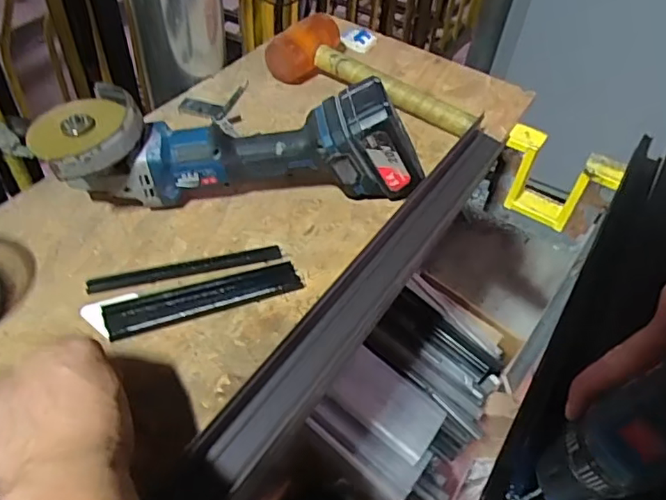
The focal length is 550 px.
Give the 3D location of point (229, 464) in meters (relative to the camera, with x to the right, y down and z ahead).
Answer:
(-0.075, 0.155, 0.397)

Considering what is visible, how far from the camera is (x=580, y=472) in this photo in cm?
31.0

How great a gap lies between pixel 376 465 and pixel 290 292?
43.4cm

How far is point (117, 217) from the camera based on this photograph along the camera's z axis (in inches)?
22.19

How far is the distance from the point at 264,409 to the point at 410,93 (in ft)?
1.457

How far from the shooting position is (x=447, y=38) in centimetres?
244.0

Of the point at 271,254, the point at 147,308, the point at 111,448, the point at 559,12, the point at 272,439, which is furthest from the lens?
the point at 559,12

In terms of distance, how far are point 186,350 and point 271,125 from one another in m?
0.333

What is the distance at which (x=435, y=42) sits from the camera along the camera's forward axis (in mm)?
2433

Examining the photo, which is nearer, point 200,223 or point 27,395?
point 27,395

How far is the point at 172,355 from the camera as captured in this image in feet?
1.510

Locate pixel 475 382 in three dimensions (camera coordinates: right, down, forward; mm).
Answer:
(244, 227, 940)

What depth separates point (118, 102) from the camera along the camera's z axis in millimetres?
547

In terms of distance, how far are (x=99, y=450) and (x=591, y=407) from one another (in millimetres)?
268

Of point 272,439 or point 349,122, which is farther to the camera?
point 349,122

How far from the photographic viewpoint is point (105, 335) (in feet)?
1.536

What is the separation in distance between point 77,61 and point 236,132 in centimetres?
34.5

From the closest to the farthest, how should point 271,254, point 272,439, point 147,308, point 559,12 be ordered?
point 272,439, point 147,308, point 271,254, point 559,12

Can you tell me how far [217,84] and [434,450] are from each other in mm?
629

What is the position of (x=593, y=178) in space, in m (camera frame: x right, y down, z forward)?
(0.325, -0.089, 0.686)

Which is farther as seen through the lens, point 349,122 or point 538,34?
point 538,34

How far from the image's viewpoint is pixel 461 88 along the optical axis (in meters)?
0.772

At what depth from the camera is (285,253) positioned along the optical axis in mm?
544
